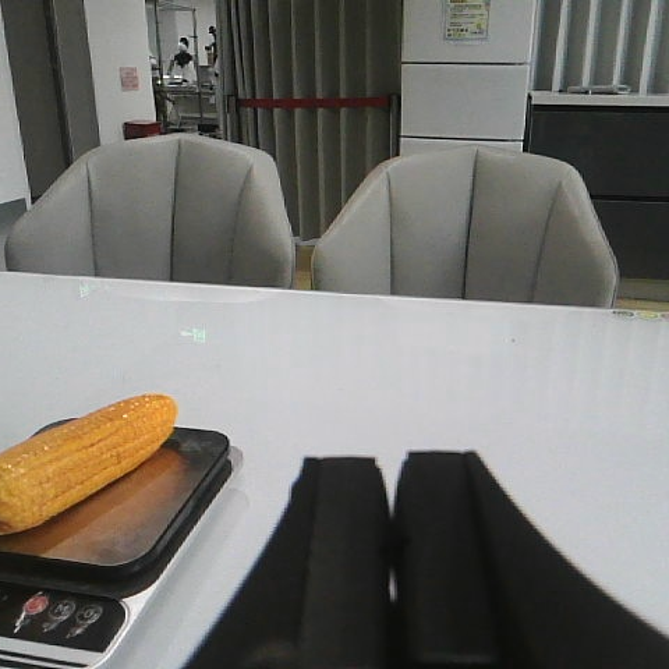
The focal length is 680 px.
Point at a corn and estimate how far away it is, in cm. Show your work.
Pixel: (52, 470)
Endpoints: (56, 427), (91, 493)
Apparent size = sqrt((91 - 56)^2 + (493 - 427)^2) = 75 px
Physical size ≈ 4.3 cm
Depth = focal length * physical size / apparent size = 680 * 4.3 / 75 = 39.0 cm
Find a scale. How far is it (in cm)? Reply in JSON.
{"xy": [46, 595], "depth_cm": 34.8}
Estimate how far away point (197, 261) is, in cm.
122.2
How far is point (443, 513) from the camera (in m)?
0.10
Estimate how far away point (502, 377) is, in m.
0.66
